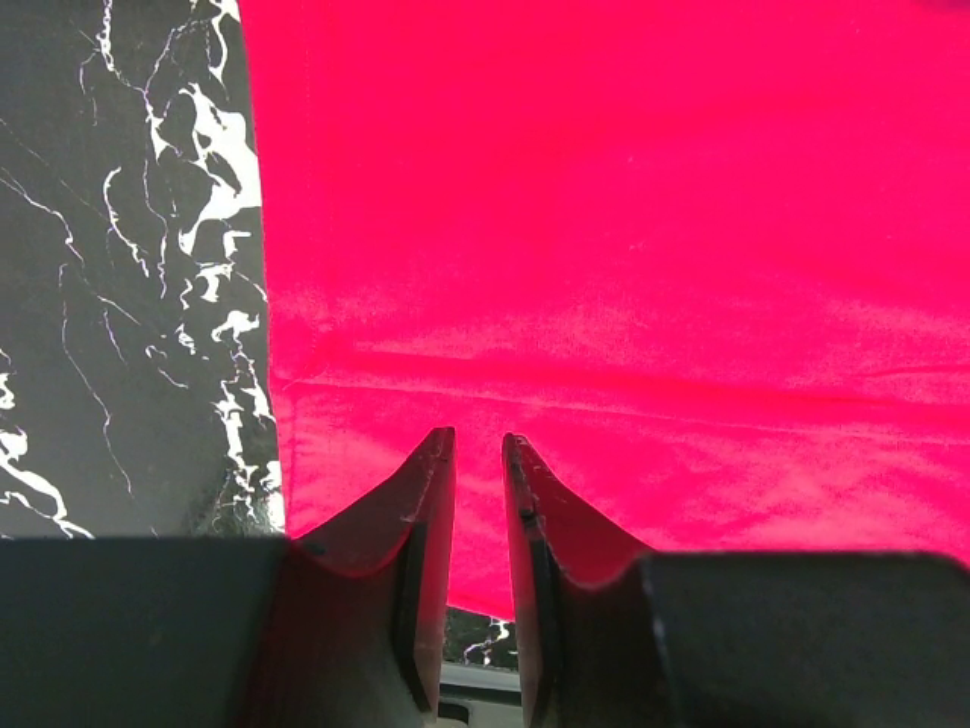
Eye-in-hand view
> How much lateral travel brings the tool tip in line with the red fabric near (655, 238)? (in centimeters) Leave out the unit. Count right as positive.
5.5
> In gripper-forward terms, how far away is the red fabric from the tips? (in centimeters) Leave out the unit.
7.1
